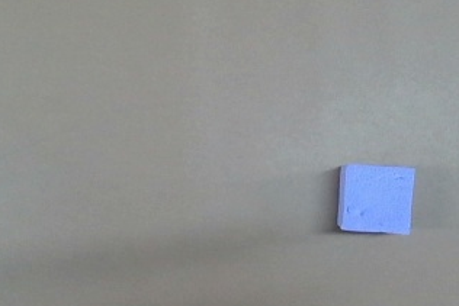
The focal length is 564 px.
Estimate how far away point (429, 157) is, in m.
0.547
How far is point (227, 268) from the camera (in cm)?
56.6
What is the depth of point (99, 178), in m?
0.563
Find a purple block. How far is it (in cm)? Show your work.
Pixel: (377, 199)
Edges: (338, 197), (412, 201)
Span in pixels = √((412 − 338)² + (201 − 197)²) = 74 px
True span ≈ 6.4 cm
Distance = focal length × true span / span in pixels = 564 × 6.4 / 74 = 48.8 cm
